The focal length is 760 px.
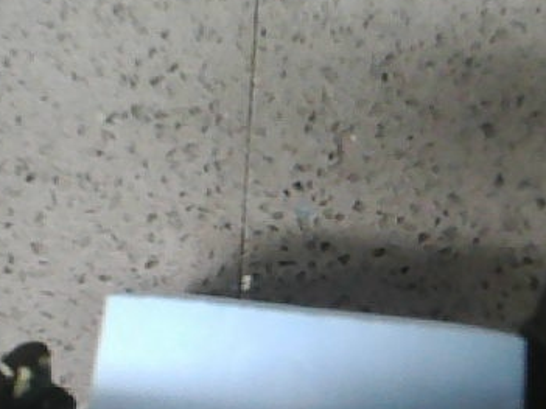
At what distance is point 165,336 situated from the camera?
10.7cm

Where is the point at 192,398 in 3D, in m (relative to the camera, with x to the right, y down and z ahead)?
(-0.011, 0.026, 0.105)

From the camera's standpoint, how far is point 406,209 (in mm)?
166

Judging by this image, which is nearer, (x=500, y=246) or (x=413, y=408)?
(x=413, y=408)

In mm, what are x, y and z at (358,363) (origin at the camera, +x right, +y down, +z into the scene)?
(12, 21, 104)

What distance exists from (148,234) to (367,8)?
71mm

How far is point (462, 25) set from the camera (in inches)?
6.73

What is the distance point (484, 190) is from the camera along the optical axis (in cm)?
16.5

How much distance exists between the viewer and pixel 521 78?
0.168m

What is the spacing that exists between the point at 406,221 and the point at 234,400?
74 millimetres

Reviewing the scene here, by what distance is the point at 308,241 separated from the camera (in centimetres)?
16.6

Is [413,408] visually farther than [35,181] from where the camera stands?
No

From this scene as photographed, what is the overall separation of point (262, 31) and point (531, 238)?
0.245 feet

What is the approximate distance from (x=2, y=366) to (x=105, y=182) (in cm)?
7.3

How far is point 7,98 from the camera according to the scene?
17.6 centimetres

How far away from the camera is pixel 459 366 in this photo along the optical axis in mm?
103

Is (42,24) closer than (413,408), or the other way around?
(413,408)

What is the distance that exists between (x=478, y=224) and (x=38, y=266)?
9.6 cm

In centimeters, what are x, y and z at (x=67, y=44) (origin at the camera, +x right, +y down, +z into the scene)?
(-4.8, -3.7, 17.7)

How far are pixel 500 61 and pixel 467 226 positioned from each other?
3.8cm

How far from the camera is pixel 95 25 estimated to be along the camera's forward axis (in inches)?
6.99
